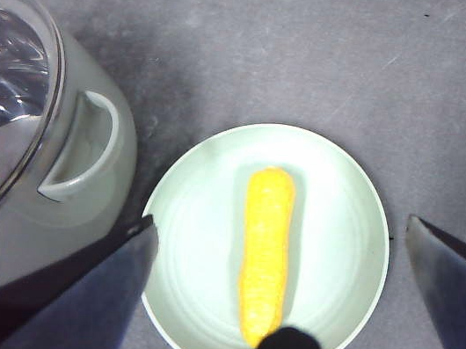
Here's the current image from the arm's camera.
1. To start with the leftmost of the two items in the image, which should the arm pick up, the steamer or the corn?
the steamer
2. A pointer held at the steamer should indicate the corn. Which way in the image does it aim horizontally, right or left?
right
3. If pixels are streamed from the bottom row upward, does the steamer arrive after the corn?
yes
